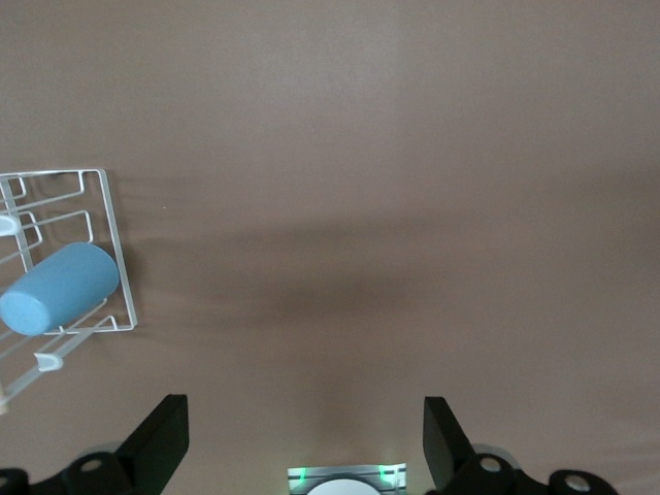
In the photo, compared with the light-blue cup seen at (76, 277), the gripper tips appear lower.
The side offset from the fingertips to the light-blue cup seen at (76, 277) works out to 28.0 cm left.
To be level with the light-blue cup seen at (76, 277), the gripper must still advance 28.5 cm.
